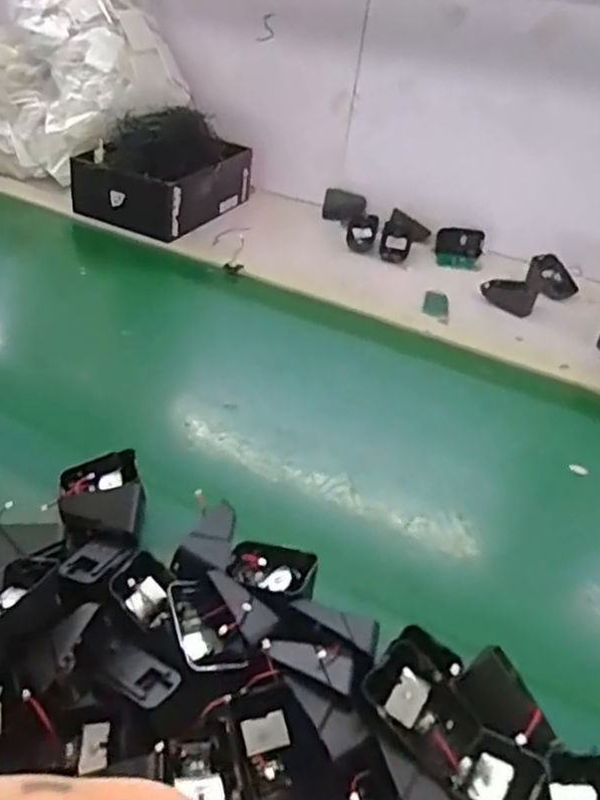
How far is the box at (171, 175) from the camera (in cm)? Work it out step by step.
Opposite edges: (69, 175), (251, 175)
Real size ≈ 28.7 cm
Size in the image = 251 - 69 = 182 px
Focal length ≈ 710 px
Depth = focal length * real size / size in the image = 710 * 28.7 / 182 = 112.0 cm
